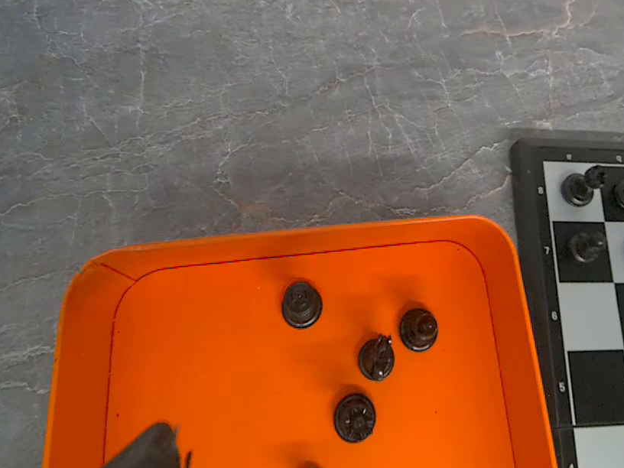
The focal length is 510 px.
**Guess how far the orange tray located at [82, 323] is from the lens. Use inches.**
9.3 in.

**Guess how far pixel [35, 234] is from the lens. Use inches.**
11.4 in.

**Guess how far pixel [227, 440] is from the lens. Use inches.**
10.3 in.

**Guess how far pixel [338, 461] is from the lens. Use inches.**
10.1 in.

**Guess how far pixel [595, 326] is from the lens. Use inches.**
9.9 in.

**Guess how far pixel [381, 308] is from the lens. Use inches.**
10.6 in.

